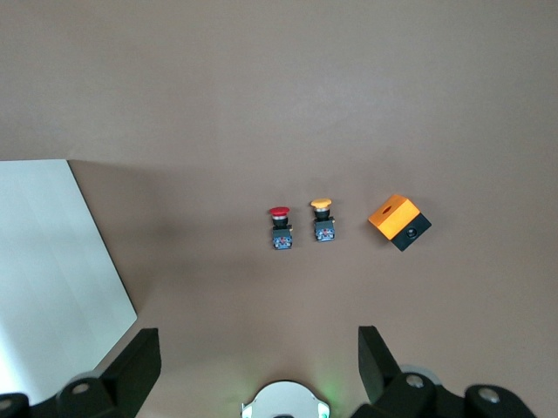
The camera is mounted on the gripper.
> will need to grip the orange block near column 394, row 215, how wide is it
0.07 m
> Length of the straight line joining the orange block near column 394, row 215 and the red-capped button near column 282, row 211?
0.20 m
